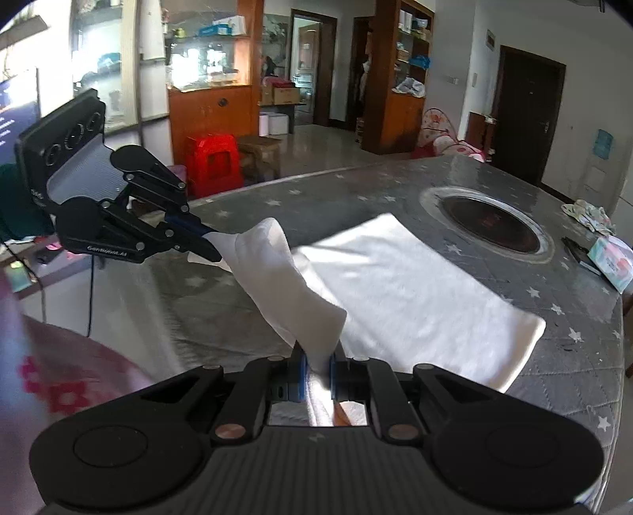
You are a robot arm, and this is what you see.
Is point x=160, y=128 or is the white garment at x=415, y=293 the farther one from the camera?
Point x=160, y=128
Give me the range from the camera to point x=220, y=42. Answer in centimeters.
166.1 centimeters
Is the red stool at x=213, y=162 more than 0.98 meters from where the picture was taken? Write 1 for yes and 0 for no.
1
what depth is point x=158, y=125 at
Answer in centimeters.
153.7 centimeters
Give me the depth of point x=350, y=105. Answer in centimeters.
403.6 centimeters
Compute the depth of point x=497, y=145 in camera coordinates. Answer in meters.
3.519 meters
